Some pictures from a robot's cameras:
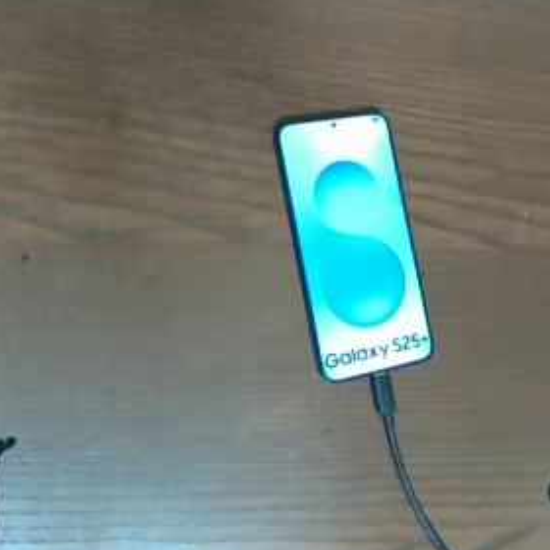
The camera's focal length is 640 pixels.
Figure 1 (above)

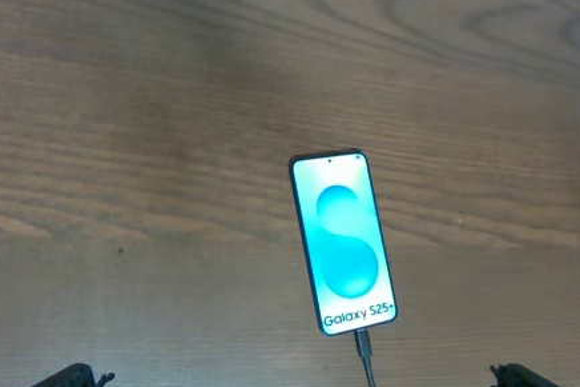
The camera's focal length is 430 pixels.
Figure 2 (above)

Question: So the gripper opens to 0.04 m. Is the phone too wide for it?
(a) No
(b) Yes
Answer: b

